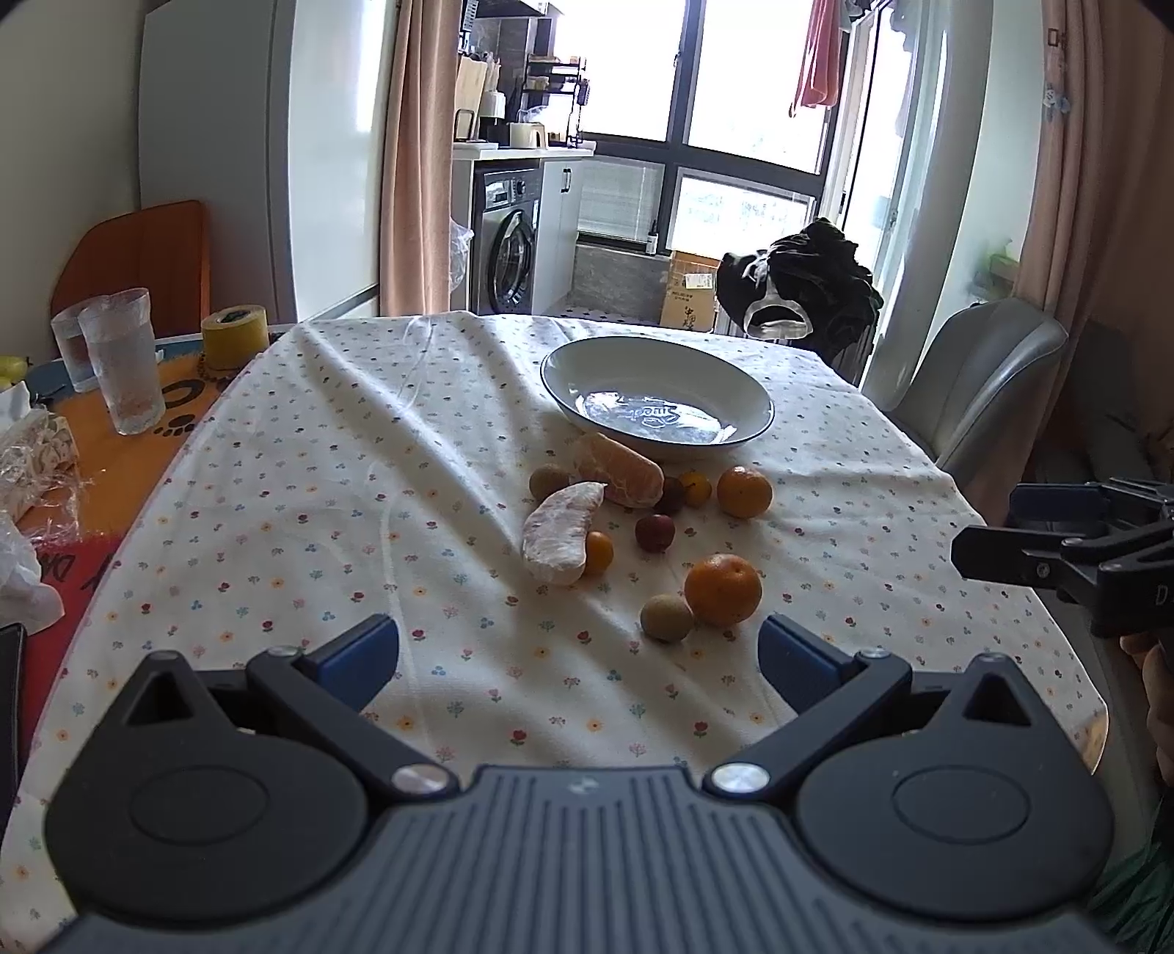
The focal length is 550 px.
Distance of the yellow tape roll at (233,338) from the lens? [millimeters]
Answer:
489 millimeters.
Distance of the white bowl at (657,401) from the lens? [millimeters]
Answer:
505 millimeters.
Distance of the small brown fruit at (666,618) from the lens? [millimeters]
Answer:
281 millimeters.
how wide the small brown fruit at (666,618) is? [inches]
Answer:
1.2 inches.
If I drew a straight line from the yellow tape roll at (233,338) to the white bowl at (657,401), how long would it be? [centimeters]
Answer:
45.6 centimeters.
